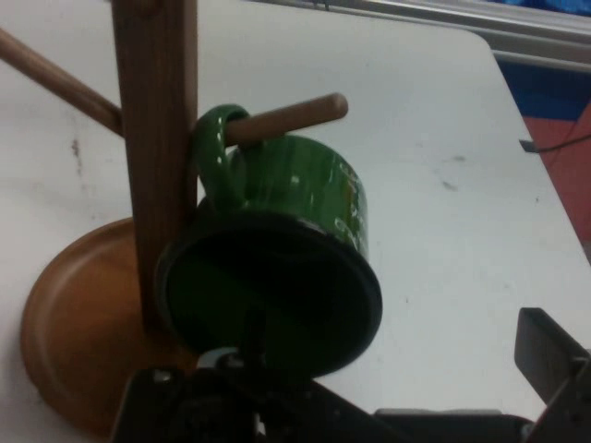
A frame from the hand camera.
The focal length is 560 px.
[request] Depth reading at point column 209, row 100?
[reply] Around 0.500 m.
[request] Please tell me the depth of point column 143, row 276 as seen from the camera.
[reply] Around 0.270 m.
[request] Which sits closer to the camera, the green mug seen at column 305, row 212 or point column 561, row 233, in this frame?
[reply] The green mug seen at column 305, row 212.
[request] Is the camera more than 0.4 m away from point column 140, row 192?
[reply] No.
